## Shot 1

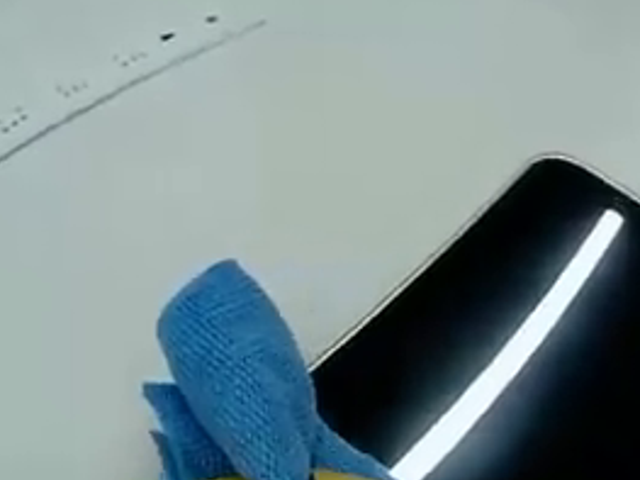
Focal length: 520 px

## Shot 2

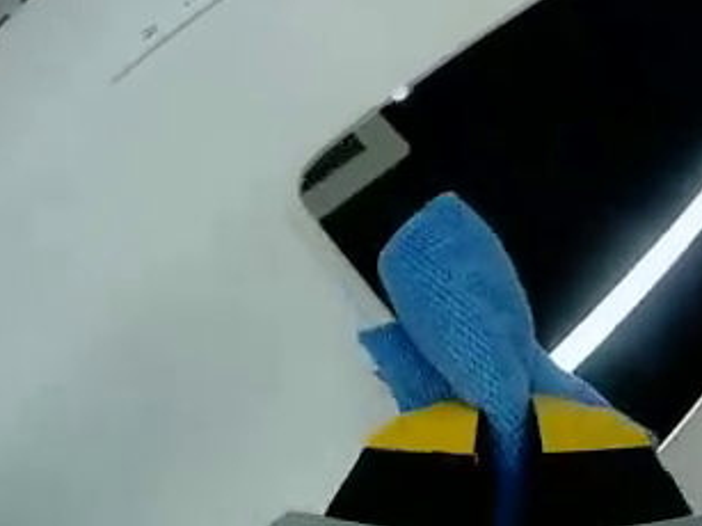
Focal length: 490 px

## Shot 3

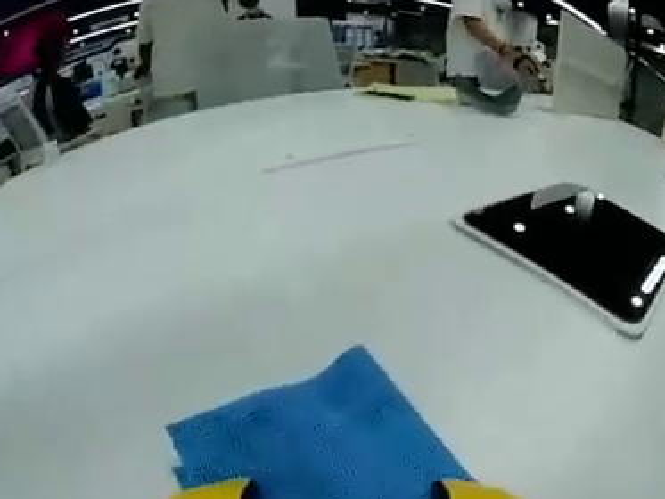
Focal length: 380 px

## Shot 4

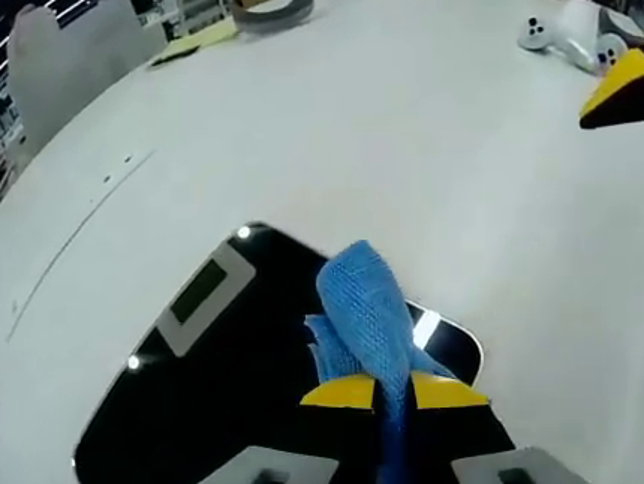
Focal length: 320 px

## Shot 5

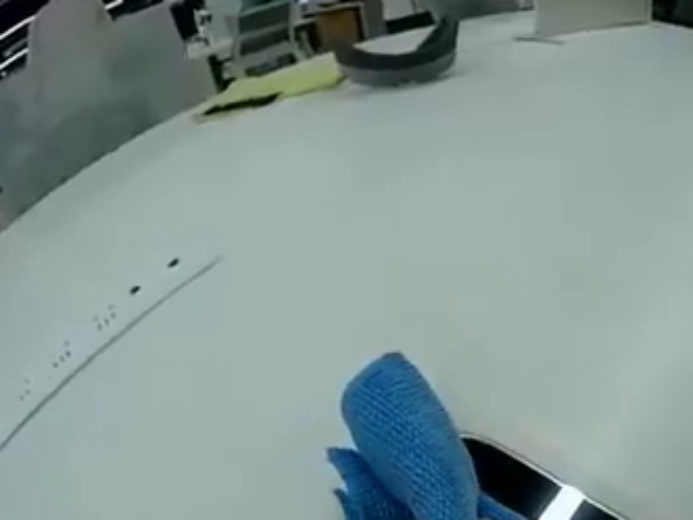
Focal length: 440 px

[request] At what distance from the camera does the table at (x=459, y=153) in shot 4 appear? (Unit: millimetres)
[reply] about 203 mm
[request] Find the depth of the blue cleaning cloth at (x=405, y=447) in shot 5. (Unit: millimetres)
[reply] about 106 mm
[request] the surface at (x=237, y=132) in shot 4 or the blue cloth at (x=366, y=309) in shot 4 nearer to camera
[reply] the blue cloth at (x=366, y=309) in shot 4
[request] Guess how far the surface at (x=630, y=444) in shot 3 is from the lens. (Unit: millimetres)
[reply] about 117 mm
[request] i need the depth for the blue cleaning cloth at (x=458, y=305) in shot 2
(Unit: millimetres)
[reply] about 113 mm
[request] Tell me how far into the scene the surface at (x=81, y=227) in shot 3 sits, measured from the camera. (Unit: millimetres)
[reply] about 334 mm
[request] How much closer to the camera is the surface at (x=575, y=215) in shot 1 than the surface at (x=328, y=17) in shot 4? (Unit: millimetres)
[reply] 324 mm
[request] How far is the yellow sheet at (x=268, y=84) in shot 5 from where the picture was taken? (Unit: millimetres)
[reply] about 717 mm
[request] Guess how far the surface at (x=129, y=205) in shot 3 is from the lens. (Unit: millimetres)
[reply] about 366 mm
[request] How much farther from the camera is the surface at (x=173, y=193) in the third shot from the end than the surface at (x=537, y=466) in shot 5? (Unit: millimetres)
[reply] 253 mm
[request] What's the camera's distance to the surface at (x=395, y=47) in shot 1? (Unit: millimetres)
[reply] about 284 mm
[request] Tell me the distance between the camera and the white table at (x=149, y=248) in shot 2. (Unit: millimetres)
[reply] about 216 mm
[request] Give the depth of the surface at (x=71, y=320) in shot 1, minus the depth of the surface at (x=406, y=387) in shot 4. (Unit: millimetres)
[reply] 70 mm
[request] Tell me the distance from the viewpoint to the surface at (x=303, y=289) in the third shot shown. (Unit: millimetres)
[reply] about 222 mm
